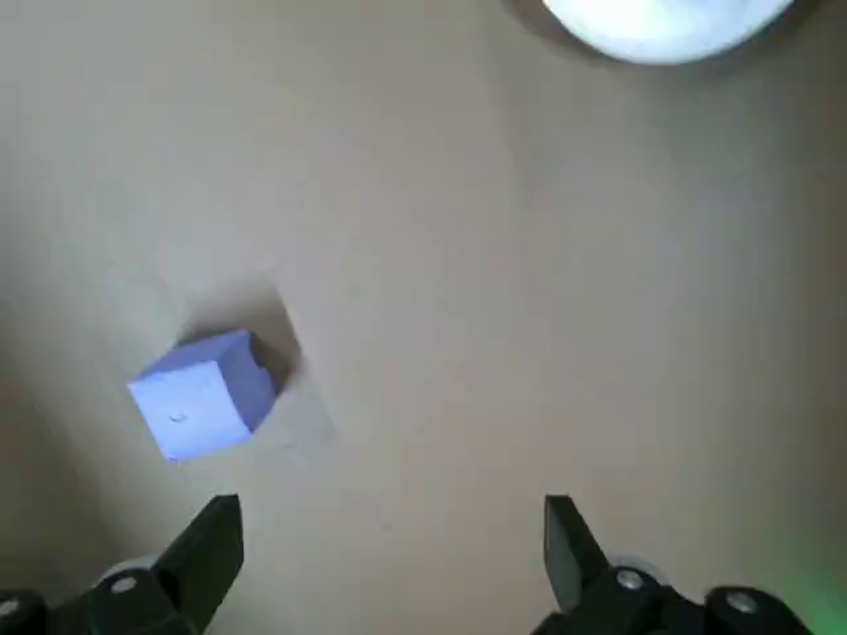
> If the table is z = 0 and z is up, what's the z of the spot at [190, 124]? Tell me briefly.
Its height is 0.0 cm.
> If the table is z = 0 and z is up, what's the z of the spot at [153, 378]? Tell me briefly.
It's 6.4 cm up.
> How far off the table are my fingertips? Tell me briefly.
The tips are 21.1 cm up.
